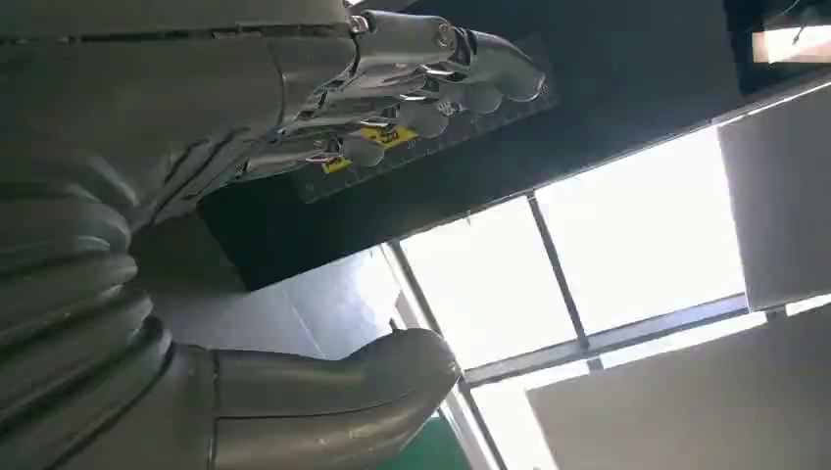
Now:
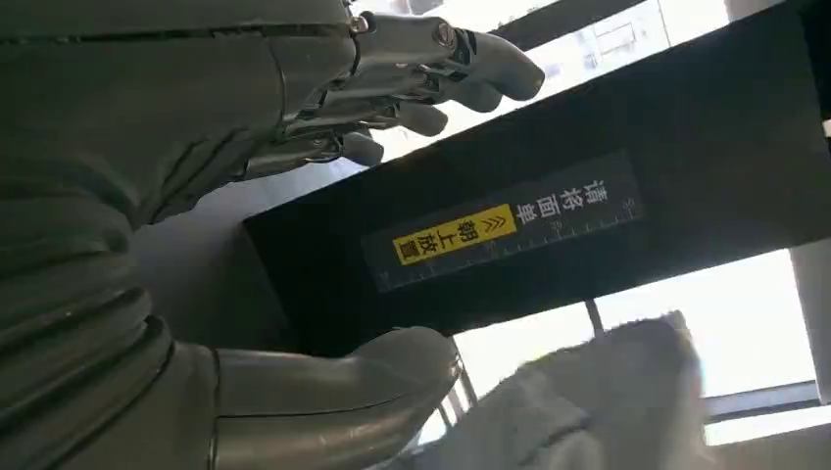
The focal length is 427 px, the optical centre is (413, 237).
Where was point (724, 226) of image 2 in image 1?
[633, 107]
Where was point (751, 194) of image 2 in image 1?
[656, 72]
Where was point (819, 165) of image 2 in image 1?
[717, 37]
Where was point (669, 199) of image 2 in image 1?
[581, 82]
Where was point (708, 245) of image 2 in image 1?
[620, 128]
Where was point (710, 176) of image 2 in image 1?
[619, 56]
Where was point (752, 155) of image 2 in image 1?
[656, 30]
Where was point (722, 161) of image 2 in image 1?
[629, 38]
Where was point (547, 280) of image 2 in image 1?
[469, 177]
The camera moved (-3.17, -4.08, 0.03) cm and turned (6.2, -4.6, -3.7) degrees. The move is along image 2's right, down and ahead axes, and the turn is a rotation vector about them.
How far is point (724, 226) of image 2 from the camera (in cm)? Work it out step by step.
Match in image 1: (633, 107)
Lens distortion: small
Without the rotation = (633, 107) rotated by (-6.2, 4.6, 3.7) degrees = (679, 167)
Shift in y = 167 - 226 = -59 px
Pixels from centre = 167 - 237 = -70 px
Depth = (focal length * move down - pixels from centre * move ahead) / shift = (427 * (-4.08) - (-70) * 0.03) / (-59) = (-1742.16 - (-2.1)) / (-59) = -1740.06 / (-59) = 29.5 cm
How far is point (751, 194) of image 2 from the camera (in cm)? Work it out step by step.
Match in image 1: (656, 72)
Lens distortion: small
Without the rotation = (656, 72) rotated by (-6.2, 4.6, 3.7) degrees = (703, 133)
Shift in y = 133 - 194 = -61 px
Pixels from centre = 133 - 237 = -104 px
Depth = (focal length * move down - pixels from centre * move ahead) / shift = (427 * (-4.08) - (-104) * 0.03) / (-61) = (-1742.16 - (-3.12)) / (-61) = -1739.04 / (-61) = 28.5 cm
